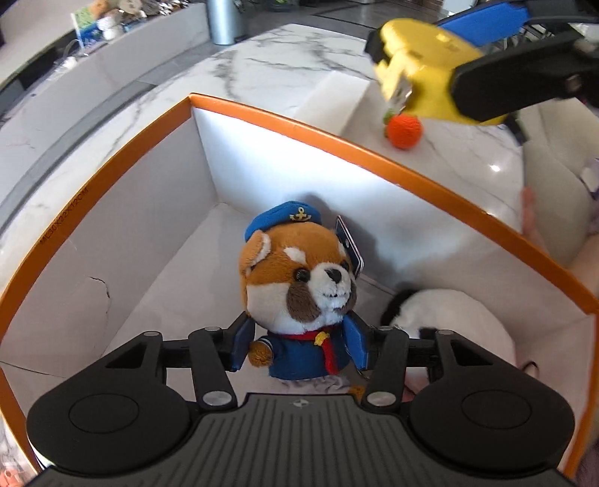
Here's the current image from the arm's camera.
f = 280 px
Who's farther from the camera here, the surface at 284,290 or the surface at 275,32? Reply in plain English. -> In this photo, of the surface at 284,290 and the surface at 275,32, the more distant one is the surface at 275,32.
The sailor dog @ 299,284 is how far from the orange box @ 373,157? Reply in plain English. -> The Euclidean distance from the orange box @ 373,157 to the sailor dog @ 299,284 measures 64 mm.
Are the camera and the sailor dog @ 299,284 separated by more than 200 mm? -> no
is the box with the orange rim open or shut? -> it's open at the top, so you can see right inside.
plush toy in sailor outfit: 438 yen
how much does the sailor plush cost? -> it costs 438 yen.
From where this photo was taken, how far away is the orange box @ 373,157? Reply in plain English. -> The depth of the orange box @ 373,157 is 112 mm.
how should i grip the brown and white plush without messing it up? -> hold it gently around the body and avoid tugging on its hat or tag.
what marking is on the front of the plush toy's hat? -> there's a gold anchor on it.
